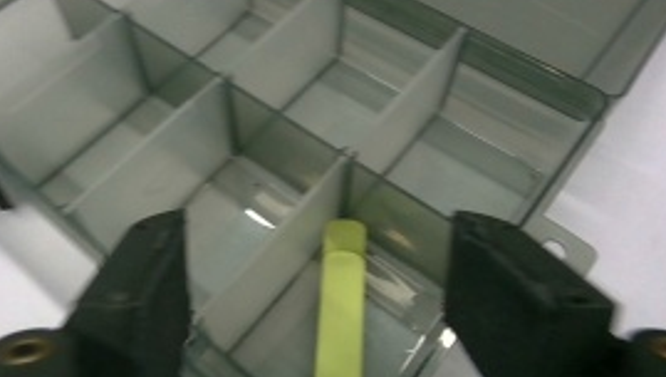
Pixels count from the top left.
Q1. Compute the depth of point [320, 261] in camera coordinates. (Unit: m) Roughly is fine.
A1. It's about 0.18 m away.

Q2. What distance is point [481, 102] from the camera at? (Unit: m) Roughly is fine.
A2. That's 0.22 m.

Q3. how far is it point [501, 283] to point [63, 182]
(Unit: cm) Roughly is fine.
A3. Roughly 17 cm in a straight line.

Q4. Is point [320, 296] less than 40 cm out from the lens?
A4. Yes

